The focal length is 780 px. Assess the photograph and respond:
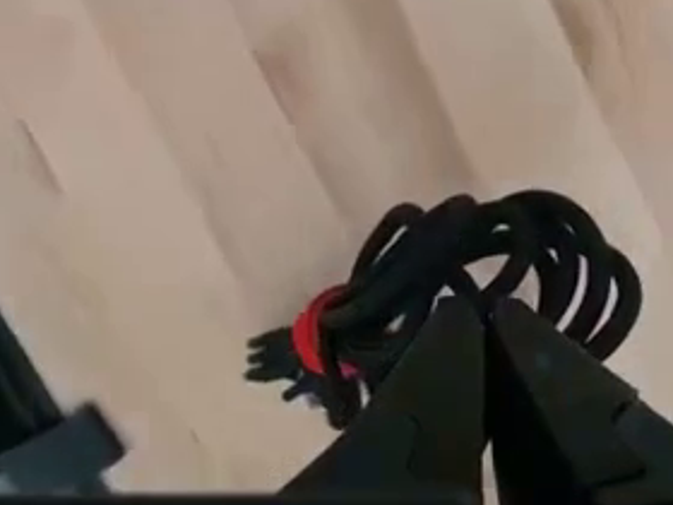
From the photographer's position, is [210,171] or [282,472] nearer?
[210,171]

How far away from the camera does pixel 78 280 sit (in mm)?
302

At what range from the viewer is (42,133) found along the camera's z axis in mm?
285

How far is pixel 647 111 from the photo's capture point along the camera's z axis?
0.223 meters

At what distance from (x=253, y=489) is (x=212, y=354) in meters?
0.058

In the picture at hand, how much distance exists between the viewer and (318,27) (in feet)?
0.796

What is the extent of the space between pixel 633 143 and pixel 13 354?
24.5 centimetres

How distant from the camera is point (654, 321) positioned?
24.4cm

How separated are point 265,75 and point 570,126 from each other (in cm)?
9.9

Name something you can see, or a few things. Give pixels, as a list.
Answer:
- red tie (330, 335)

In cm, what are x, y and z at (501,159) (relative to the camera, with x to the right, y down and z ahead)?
(5.2, -2.9, 24.1)

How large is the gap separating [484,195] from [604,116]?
45mm

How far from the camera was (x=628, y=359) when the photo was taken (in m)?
0.251

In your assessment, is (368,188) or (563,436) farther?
(368,188)

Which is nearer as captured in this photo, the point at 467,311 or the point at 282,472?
the point at 467,311

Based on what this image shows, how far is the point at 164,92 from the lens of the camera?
266 millimetres

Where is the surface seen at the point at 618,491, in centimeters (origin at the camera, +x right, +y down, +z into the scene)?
(2.1, 1.8, 5.8)

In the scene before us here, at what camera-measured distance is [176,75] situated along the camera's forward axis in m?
0.262
